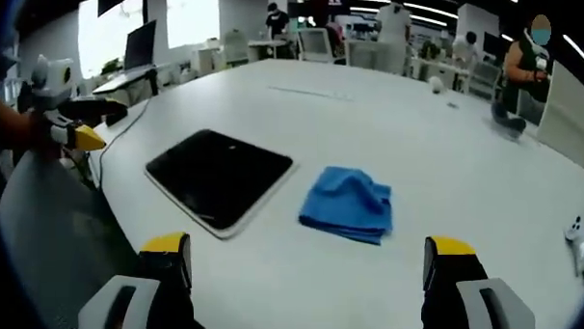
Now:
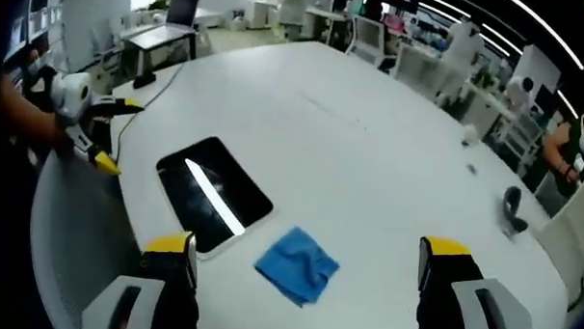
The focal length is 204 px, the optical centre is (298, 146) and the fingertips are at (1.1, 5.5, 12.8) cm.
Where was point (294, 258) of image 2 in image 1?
[341, 191]
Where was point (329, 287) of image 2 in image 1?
[394, 211]
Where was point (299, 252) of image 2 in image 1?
[344, 181]
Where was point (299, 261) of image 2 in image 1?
[349, 192]
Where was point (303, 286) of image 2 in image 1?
[367, 216]
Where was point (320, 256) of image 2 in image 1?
[368, 179]
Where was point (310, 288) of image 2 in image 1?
[378, 216]
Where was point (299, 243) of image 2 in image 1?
[339, 175]
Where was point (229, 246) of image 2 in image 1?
[258, 212]
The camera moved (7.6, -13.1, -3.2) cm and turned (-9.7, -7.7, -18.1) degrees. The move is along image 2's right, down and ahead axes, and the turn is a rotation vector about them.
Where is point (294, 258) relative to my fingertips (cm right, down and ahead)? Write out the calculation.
Same point in image 1: (341, 191)
Lens distortion: too large to triangulate
Depth by eye ≈ 27.0 cm
Right of the camera ≈ -0.6 cm
Down from the camera ≈ 16.6 cm
Offset = (right, down, depth) − fingertips = (-0.6, 16.6, 27.0) − (1.1, 5.5, 12.8) = (-1.7, 11.1, 14.2) cm
If I closed now, would that point be between the fingertips? no
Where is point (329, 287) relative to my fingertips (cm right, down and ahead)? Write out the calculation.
Same point in image 1: (394, 211)
Lens distortion: too large to triangulate
Depth by eye ≈ 25.7 cm
Right of the camera ≈ 4.7 cm
Down from the camera ≈ 21.7 cm
Offset = (right, down, depth) − fingertips = (4.7, 21.7, 25.7) − (1.1, 5.5, 12.8) = (3.6, 16.2, 12.9) cm
If I closed now, would that point be between the fingertips? no
